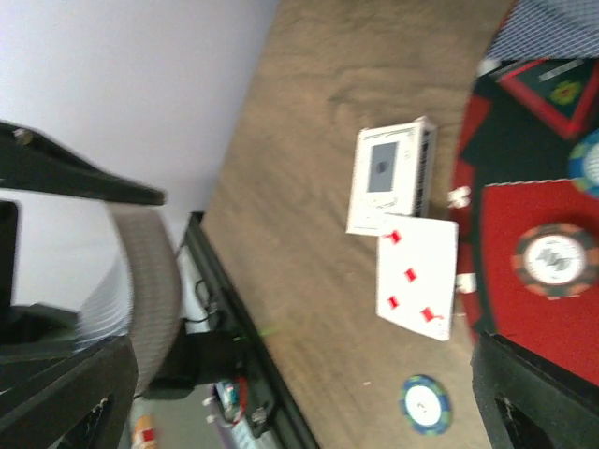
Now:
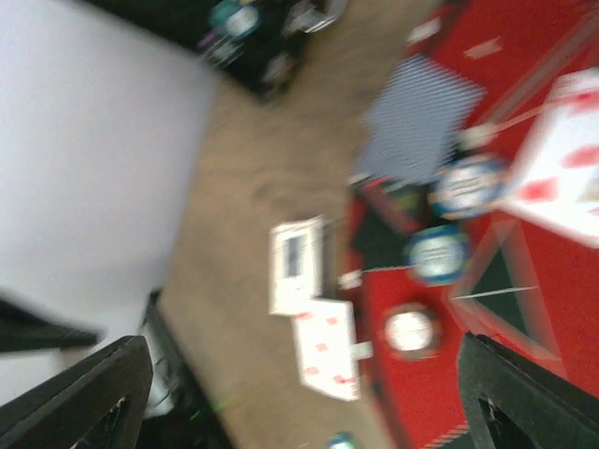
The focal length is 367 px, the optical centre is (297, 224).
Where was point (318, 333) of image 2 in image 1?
[407, 259]
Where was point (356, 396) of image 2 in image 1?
[447, 335]
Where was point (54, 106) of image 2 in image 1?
out of view
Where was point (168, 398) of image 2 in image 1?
[206, 321]
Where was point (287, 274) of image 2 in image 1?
[374, 187]
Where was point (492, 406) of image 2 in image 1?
on the gripper
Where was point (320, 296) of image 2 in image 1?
[416, 214]
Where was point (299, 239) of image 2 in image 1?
[393, 146]
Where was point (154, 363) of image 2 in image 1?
[194, 284]
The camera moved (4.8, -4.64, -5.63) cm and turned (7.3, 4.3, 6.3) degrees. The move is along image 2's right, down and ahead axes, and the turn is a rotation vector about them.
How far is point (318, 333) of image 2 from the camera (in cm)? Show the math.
In image 1: (407, 259)
Lens distortion: small
Corrected for the turn = (407, 259) rotated by (-7.3, -4.3, -6.3) degrees = (385, 295)
Shift in x = 385 - 318 = 67 px
Pixels from centre = 385 - 297 = 88 px
Depth = (focal length * move right - pixels from centre * move ahead) / shift = (367 * 4.8 - 88 * (-5.63)) / 67 = (1761.6 - (-495.44)) / 67 = 2257.04 / 67 = 33.7 cm
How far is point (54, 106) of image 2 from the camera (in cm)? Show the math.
In image 1: out of view, so can't triangulate
Estimated depth ~ 53.0 cm
